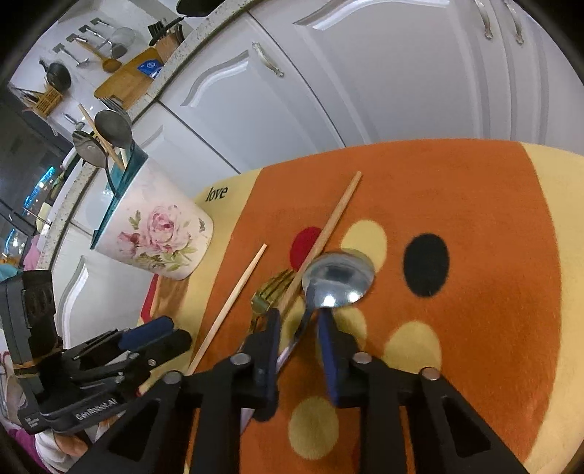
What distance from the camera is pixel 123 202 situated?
146 mm

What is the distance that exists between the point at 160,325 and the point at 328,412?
165 mm

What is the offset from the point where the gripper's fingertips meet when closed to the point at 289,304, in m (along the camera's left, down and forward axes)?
(0.004, -0.007, 0.013)

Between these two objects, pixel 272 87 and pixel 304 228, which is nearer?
pixel 304 228

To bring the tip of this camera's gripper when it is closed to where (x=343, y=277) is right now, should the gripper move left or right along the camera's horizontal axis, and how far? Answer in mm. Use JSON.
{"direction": "right", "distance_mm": 26}

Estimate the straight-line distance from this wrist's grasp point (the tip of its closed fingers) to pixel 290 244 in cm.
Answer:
6.0

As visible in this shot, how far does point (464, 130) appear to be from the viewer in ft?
1.072

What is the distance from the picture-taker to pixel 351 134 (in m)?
0.494

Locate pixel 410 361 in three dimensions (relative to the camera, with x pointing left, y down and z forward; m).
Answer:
(-0.056, 0.050, 0.090)

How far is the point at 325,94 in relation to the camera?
1.318 feet

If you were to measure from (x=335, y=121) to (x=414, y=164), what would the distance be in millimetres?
431

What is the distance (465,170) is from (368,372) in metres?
0.139

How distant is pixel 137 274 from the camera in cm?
55.5

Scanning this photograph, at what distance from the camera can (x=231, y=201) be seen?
247 millimetres

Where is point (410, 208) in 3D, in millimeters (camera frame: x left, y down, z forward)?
(-72, -31, 124)

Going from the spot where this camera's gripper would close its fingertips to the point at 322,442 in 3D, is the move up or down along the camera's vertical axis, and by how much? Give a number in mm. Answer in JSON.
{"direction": "down", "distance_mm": 63}

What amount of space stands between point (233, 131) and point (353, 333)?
0.693m

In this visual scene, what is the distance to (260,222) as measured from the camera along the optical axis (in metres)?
0.198

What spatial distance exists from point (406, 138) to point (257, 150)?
457mm

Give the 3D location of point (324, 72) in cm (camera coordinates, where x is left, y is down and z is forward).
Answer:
(-6.3, -38.8, 34.4)

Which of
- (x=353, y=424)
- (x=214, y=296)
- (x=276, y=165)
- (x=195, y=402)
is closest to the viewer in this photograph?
(x=195, y=402)

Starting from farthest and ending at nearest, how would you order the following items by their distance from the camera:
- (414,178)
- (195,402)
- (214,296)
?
(214,296), (414,178), (195,402)

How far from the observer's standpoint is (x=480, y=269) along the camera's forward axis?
0.086 metres

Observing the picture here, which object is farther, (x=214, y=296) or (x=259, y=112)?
(x=259, y=112)

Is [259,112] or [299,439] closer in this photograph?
[299,439]

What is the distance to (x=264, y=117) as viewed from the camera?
52.0cm

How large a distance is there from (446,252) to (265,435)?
0.499ft
